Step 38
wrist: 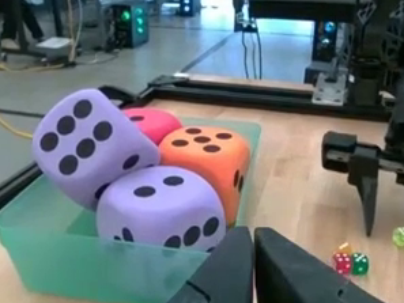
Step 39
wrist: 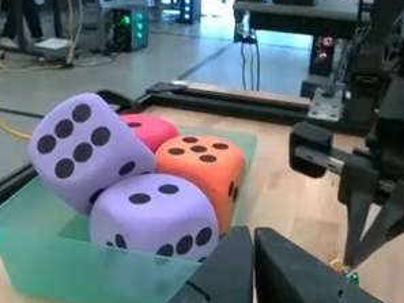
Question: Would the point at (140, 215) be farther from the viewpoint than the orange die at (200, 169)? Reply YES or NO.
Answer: NO

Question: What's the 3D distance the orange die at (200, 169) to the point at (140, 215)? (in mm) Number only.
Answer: 94

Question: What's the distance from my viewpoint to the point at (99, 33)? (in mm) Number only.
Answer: 4378

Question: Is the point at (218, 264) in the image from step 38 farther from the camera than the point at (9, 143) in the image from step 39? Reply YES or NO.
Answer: NO

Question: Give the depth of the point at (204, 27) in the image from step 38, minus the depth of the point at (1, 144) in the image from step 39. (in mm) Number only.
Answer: 2842

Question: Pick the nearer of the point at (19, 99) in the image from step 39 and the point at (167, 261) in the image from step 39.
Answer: point at (167, 261) in the image from step 39

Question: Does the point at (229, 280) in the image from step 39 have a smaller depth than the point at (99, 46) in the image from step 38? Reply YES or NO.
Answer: YES

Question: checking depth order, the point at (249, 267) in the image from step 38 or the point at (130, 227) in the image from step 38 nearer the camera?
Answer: point at (249, 267) in the image from step 38

